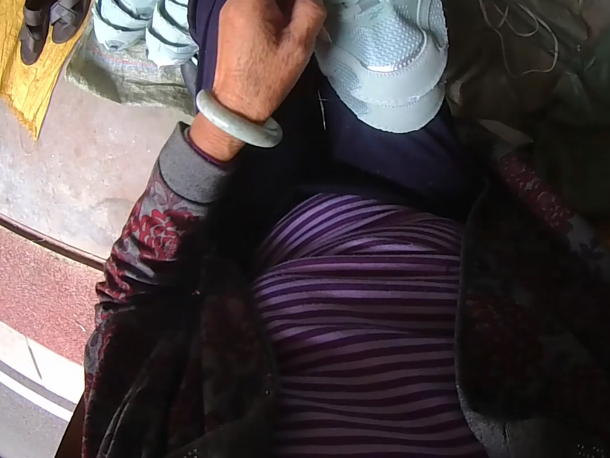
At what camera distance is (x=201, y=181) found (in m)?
0.248

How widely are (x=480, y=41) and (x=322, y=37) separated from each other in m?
0.575

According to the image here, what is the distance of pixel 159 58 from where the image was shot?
1.858 ft

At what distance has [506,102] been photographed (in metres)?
0.677

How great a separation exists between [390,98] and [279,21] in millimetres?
112

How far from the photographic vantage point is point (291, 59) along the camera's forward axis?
212mm

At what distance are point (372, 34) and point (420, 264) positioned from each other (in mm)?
183

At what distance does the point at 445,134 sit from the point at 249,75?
7.88 inches

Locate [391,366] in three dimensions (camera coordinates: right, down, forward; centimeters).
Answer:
(4.9, 8.3, 19.4)

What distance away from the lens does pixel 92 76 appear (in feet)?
2.091

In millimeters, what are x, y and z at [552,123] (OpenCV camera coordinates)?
(574, -237, 640)

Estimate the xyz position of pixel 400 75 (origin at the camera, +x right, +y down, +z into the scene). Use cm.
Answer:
(7.3, -11.9, 24.6)

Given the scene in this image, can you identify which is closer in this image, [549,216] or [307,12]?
[307,12]

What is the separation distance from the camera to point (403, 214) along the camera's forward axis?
318 mm

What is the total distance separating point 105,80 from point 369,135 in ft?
2.172

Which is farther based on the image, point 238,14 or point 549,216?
point 549,216

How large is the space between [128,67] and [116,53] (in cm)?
4.6

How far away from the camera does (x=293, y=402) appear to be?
184 mm

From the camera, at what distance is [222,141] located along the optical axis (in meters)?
0.238

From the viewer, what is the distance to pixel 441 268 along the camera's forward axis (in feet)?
0.827
